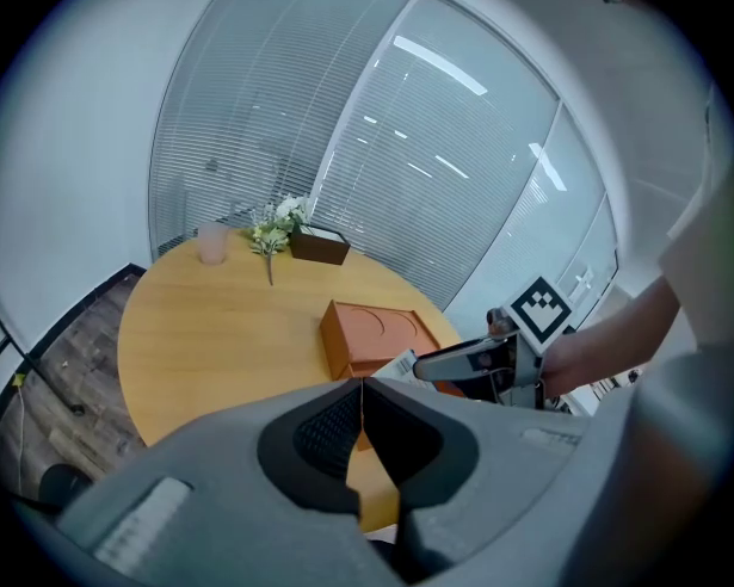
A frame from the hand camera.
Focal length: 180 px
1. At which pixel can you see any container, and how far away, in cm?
(374, 333), 36 centimeters
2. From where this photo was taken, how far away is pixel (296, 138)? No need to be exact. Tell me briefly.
67 centimeters or so.
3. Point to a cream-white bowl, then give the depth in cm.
I don't see the cream-white bowl anywhere in the frame.
